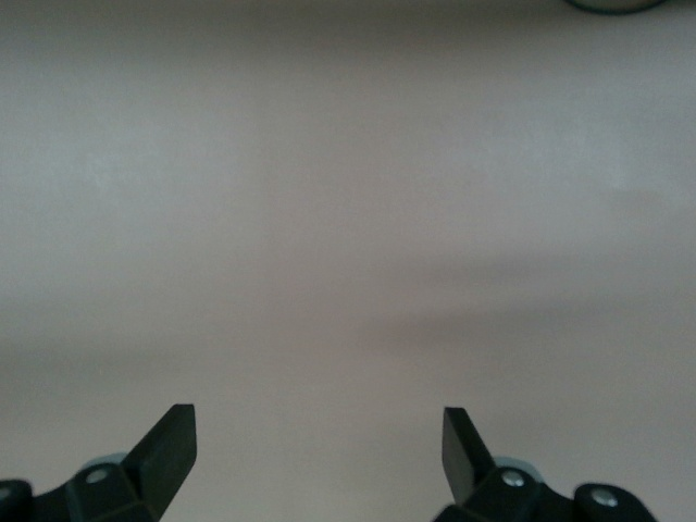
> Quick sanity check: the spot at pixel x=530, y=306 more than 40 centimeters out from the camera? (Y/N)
Y
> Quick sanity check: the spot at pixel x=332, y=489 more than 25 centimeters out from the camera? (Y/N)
Y
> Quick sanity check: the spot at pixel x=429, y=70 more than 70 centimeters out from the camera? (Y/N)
N
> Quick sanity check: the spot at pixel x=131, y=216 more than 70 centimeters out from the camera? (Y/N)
N
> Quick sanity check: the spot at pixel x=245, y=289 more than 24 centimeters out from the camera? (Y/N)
Y
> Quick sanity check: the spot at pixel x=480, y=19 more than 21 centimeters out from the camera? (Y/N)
Y
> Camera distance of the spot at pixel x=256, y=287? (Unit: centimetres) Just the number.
54
